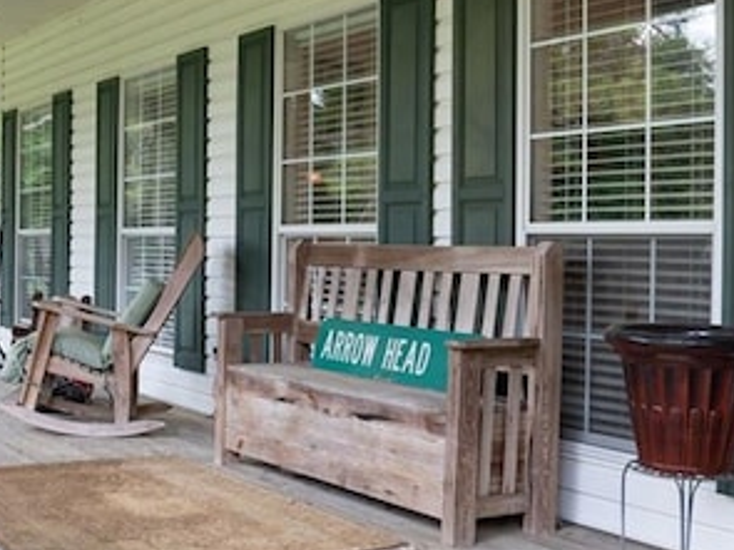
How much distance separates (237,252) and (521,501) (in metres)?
2.66

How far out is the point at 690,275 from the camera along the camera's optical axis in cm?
357

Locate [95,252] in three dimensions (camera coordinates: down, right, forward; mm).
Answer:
(-162, -1972, 7586)

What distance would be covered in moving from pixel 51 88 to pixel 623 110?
5.83 meters

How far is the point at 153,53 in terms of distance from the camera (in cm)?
677

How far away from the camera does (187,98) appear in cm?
627

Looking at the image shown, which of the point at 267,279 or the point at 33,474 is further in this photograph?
the point at 267,279

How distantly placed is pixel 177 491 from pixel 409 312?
1.14 meters

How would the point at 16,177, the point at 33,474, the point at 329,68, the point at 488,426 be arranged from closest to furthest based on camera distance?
1. the point at 488,426
2. the point at 33,474
3. the point at 329,68
4. the point at 16,177

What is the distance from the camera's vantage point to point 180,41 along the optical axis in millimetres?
6452

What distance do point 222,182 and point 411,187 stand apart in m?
1.79

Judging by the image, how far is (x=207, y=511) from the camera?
146 inches

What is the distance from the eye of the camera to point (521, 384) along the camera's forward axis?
366 centimetres

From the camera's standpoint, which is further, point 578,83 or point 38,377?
point 38,377

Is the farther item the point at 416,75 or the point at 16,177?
the point at 16,177

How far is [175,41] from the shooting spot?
651 cm

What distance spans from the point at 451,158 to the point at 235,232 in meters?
1.88

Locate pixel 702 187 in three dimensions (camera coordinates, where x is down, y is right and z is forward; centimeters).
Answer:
(-28, 105, 352)

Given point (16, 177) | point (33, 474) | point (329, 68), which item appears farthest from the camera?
point (16, 177)

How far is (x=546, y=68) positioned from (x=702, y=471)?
1.76 meters

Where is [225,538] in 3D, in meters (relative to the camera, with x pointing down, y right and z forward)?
(0.84, -0.45, 3.38)

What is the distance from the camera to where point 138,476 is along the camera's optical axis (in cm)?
424

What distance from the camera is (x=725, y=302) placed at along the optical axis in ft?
11.1
